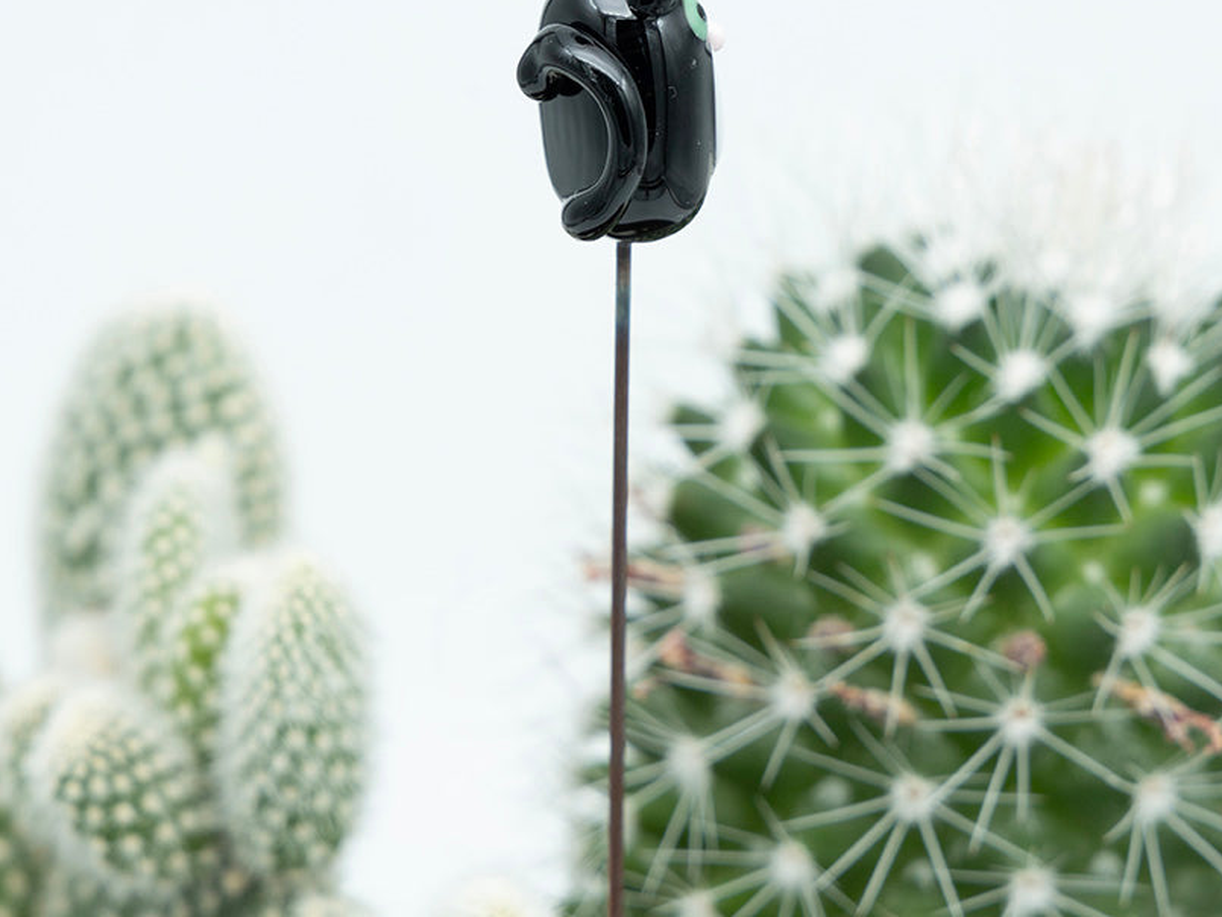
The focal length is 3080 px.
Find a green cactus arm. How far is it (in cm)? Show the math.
Position in the image: (292, 718)
Edge pixels: (283, 870), (298, 554)
Span in the image = √((298 - 283)² + (870 - 554)²) = 316 px
Physical span ≈ 2.3 cm
Depth = focal length × physical span / span in the image = 3080 × 2.3 / 316 = 22.4 cm
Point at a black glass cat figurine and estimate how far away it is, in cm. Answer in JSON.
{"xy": [623, 85], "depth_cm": 20.0}
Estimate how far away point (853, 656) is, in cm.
22.6
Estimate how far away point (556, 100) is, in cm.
20.5
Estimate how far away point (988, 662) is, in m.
0.223
